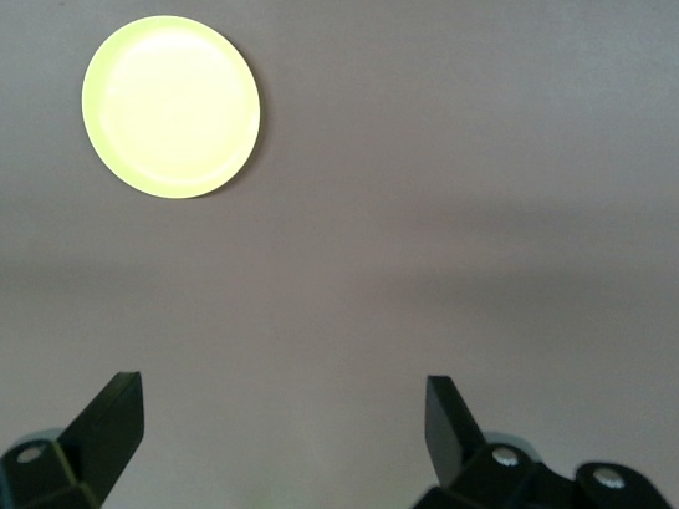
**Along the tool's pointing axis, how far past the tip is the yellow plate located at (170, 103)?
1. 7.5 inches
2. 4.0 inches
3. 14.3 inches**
3.

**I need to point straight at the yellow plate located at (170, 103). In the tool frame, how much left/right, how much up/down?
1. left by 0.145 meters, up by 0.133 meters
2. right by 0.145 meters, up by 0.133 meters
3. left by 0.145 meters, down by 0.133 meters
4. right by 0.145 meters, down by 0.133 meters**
1.

